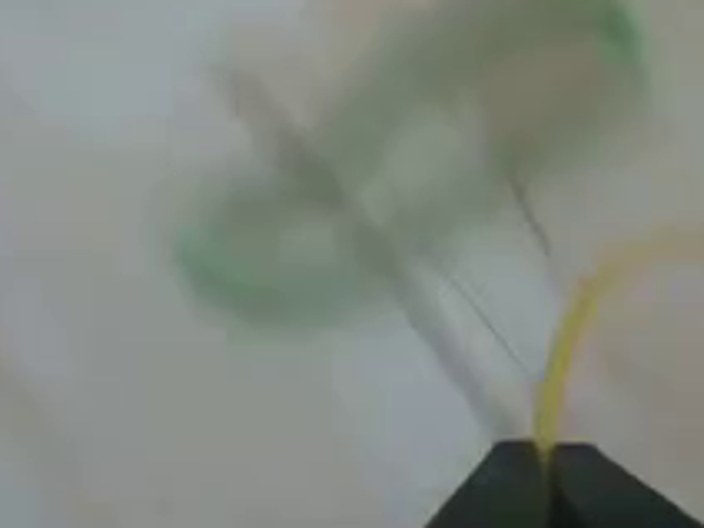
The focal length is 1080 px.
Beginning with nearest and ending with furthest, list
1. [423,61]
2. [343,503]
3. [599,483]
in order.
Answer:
[599,483] → [343,503] → [423,61]

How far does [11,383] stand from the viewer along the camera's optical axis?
15.9cm

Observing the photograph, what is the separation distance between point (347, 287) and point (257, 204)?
0.02 m

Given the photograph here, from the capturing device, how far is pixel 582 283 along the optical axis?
159mm

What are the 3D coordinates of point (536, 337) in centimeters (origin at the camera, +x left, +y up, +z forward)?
(-2.7, -1.1, 15.7)

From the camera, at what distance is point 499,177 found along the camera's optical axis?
0.539ft

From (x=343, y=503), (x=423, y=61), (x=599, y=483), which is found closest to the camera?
(x=599, y=483)

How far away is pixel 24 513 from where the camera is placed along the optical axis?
0.15m

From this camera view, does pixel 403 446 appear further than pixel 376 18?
No

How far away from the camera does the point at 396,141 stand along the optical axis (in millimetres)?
167

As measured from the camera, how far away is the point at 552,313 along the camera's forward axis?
0.517ft

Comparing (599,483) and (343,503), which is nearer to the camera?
(599,483)

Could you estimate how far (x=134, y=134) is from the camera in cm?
17.0

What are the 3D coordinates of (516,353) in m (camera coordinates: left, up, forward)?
(-0.024, -0.013, 0.156)

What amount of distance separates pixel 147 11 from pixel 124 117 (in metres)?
0.02

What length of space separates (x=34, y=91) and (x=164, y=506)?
0.07 metres

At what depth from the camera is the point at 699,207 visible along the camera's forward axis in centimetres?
16.1

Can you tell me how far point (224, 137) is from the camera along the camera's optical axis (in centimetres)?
16.9

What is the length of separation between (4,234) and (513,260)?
76 mm

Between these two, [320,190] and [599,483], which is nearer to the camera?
[599,483]

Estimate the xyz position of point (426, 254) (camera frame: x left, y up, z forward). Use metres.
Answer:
(-0.012, 0.001, 0.162)
